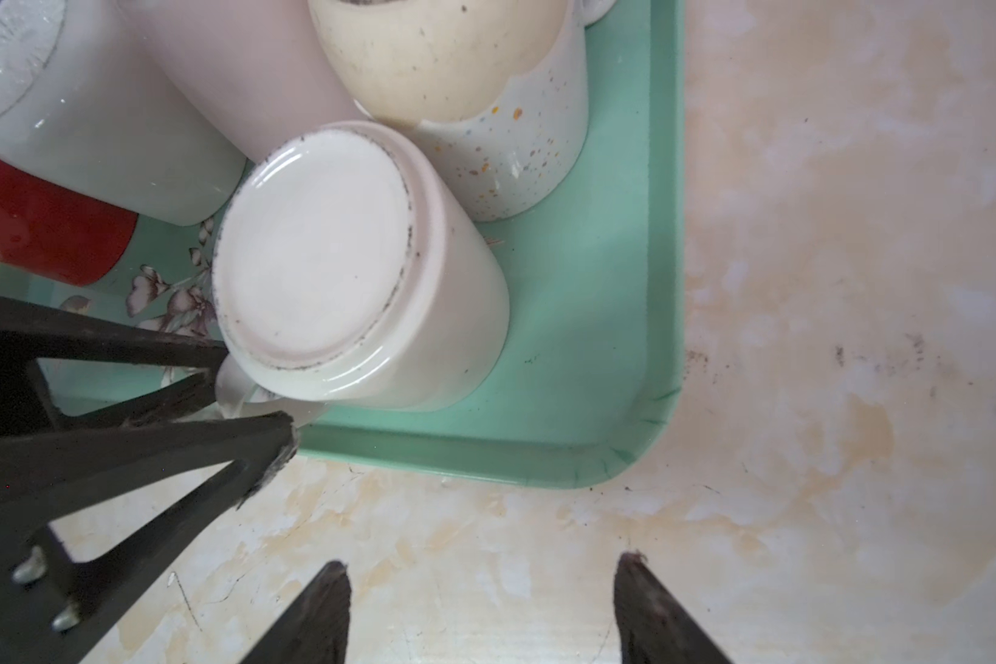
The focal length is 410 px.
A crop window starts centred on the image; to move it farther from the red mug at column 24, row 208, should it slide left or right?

right

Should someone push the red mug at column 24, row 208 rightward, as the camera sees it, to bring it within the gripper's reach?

yes

